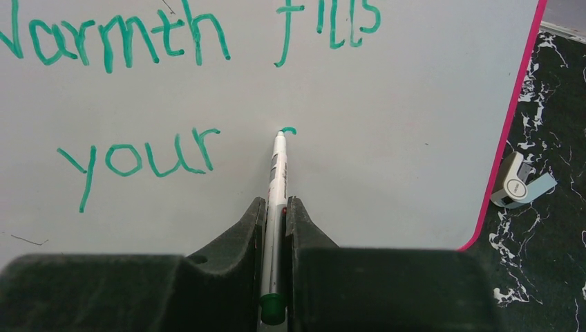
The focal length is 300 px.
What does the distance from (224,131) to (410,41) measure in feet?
0.440

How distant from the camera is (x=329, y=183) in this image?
9.10 inches

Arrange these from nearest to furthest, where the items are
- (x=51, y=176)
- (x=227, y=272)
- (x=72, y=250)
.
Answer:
1. (x=227, y=272)
2. (x=51, y=176)
3. (x=72, y=250)

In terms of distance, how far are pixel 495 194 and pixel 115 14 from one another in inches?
14.94

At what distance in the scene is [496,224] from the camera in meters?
0.327

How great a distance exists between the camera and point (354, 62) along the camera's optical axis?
0.192 meters

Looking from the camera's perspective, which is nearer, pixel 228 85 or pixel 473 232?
pixel 228 85

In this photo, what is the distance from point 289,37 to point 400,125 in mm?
100

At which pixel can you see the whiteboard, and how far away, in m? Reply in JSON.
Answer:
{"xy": [414, 124], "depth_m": 0.218}

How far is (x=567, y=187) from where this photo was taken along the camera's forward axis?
349 millimetres

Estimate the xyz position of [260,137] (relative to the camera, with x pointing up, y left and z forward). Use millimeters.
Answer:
(22, 22, 207)

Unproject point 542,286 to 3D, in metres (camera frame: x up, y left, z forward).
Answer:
(-0.119, -0.253, 0.302)

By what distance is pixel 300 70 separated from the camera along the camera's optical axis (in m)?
0.190

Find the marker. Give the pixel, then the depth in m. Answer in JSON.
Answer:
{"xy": [278, 169], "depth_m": 0.169}

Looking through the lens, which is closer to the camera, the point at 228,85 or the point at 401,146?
the point at 228,85

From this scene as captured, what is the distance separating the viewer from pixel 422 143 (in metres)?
0.226

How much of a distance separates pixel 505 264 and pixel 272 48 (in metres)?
0.318

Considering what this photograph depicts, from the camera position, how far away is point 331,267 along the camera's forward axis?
33 mm

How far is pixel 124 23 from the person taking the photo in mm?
166
